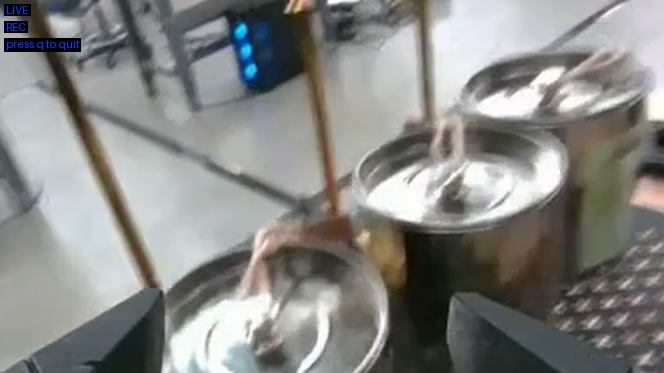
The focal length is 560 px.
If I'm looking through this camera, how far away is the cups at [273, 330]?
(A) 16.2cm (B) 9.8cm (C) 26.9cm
A

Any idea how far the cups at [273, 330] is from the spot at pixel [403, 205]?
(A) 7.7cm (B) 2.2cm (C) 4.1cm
A

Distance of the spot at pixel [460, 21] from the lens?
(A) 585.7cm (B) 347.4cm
B

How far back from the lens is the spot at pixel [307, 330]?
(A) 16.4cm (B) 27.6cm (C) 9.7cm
A

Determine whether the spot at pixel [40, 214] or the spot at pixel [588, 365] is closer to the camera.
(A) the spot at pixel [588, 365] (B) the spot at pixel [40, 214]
A

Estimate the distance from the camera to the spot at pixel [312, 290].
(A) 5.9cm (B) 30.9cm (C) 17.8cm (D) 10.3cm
C

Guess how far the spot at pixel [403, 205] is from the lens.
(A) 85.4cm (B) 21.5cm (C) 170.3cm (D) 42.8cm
B

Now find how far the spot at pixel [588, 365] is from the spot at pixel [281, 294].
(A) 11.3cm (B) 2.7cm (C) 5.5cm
A

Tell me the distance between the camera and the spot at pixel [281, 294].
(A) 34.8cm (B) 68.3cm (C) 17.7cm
C

